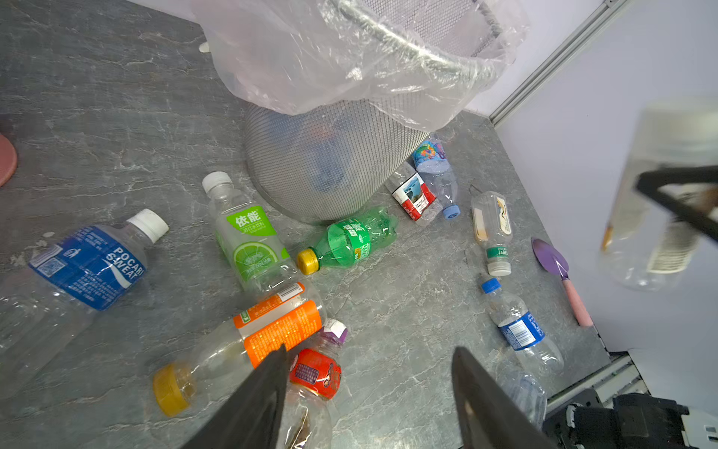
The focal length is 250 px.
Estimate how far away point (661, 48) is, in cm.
55.1
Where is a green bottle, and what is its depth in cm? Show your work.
Location: (355, 236)
Edges: (337, 222), (357, 261)
Size in pixels = sqrt((357 - 337)^2 + (261 - 222)^2) = 44 px
Physical size ≈ 5.7 cm
Depth = focal length * physical size / size in pixels = 250 * 5.7 / 44 = 32.4 cm
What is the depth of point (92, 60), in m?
0.354
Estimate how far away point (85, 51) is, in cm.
35.5
